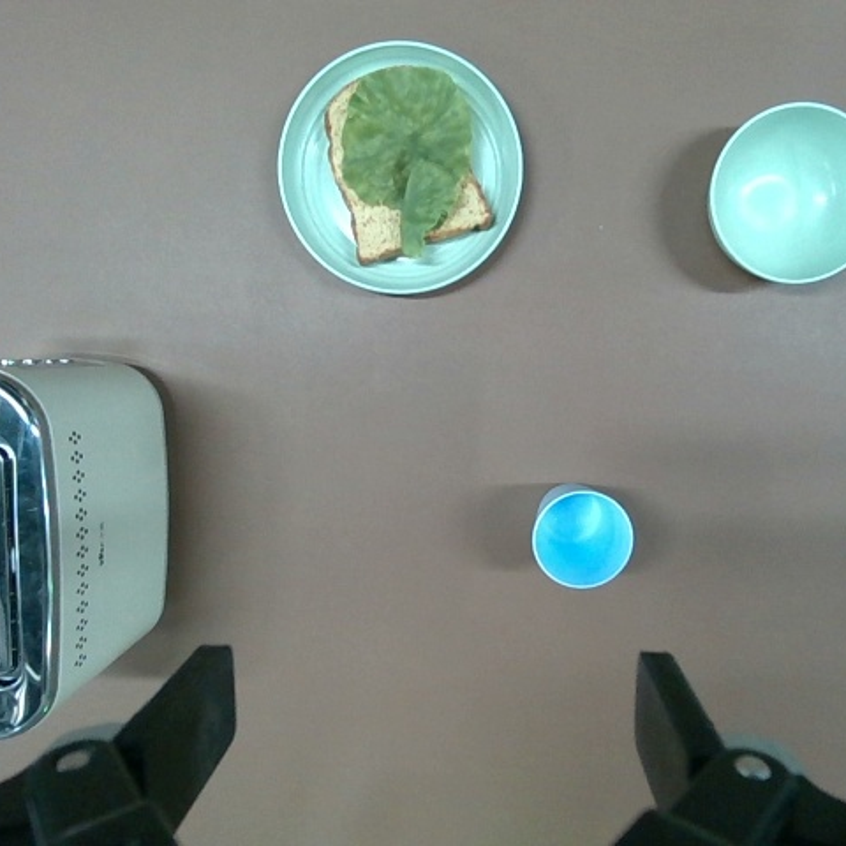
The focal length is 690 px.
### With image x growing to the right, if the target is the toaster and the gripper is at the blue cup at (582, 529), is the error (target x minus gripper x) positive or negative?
Negative

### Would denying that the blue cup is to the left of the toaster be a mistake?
No

